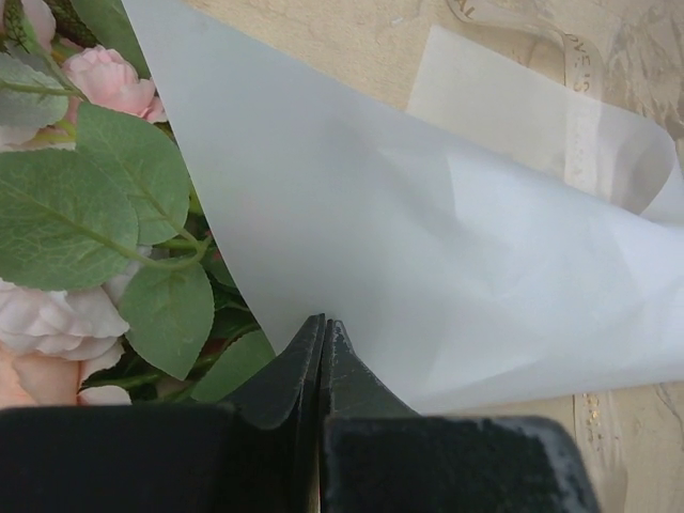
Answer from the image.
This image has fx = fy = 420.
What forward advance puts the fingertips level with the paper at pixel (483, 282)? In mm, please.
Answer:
Approximately 21 mm
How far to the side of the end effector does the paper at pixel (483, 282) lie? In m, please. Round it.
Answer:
Right 0.06 m
